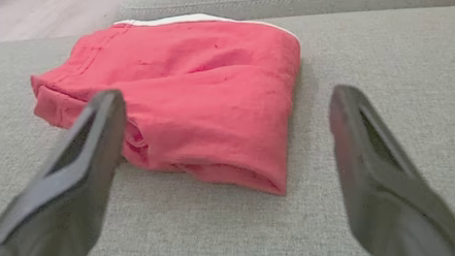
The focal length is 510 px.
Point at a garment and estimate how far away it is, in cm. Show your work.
Pixel: (199, 67)
Edge pixels: (53, 70), (290, 112)
Size in pixels = √((290 − 53)² + (112 − 70)²) = 241 px
Real size ≈ 15.3 cm
Depth = focal length × real size / size in pixels = 510 × 15.3 / 241 = 32.4 cm
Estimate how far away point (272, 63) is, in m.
0.324
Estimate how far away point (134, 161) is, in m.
0.287
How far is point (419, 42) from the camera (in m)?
0.411
